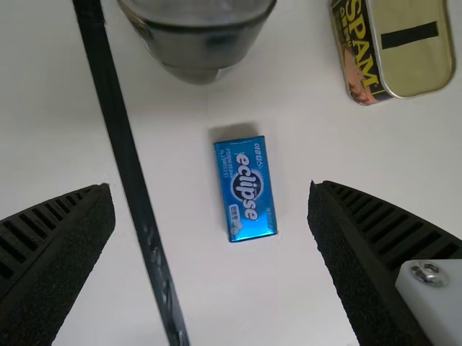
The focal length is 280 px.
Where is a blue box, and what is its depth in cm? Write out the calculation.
Pixel: (241, 158)
Edge pixels: (238, 139), (254, 238)
Span in the image = sqrt((254 - 238)^2 + (238 - 139)^2) = 100 px
True span ≈ 7.4 cm
Depth = focal length * true span / span in the image = 280 * 7.4 / 100 = 20.7 cm
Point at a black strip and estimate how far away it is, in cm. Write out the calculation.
Pixel: (90, 18)
Edge pixels: (120, 175), (141, 170)
Span in the image = sqrt((141 - 120)^2 + (175 - 170)^2) = 22 px
True span ≈ 1.7 cm
Depth = focal length * true span / span in the image = 280 * 1.7 / 22 = 21.6 cm
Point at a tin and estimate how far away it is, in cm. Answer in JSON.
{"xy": [395, 45], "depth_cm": 19.7}
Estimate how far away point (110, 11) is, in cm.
21.4
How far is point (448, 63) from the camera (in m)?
0.198
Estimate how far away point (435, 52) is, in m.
0.199
